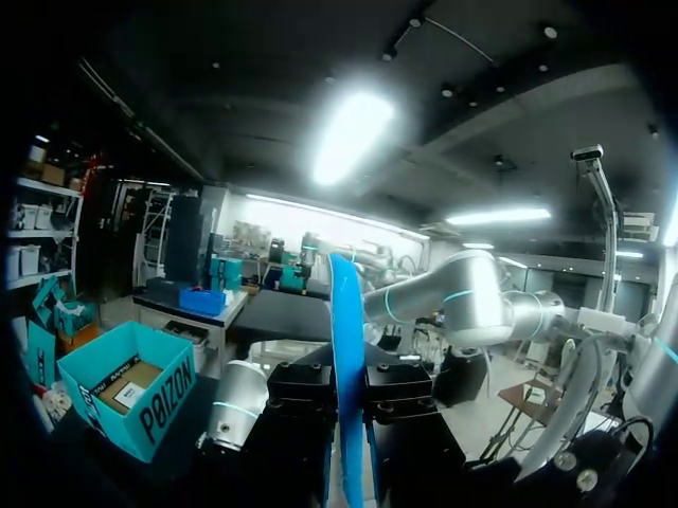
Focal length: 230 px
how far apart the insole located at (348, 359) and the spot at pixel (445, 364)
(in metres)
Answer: 2.192 metres
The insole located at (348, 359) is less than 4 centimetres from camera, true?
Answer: no
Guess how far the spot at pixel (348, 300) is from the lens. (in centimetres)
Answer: 9.6 centimetres
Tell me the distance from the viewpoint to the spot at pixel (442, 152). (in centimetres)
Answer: 228.5 centimetres
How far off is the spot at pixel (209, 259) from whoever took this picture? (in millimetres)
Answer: 1638 millimetres
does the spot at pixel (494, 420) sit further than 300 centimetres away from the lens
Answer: no
